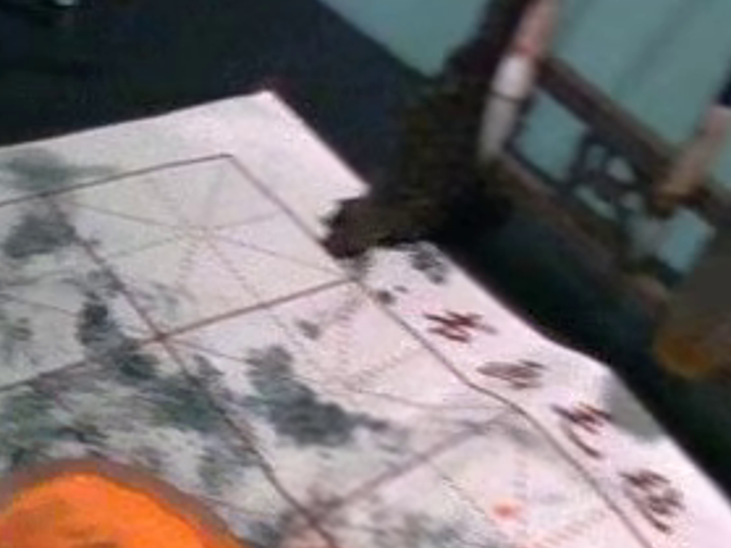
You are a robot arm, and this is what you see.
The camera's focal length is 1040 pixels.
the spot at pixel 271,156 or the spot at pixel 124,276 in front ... the spot at pixel 124,276
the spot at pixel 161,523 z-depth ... 0.305 m
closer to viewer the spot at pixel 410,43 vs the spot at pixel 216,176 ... the spot at pixel 216,176
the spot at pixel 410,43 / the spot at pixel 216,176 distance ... 0.188 m
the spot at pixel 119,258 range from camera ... 0.421 m
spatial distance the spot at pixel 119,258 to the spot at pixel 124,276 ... 0.012 m
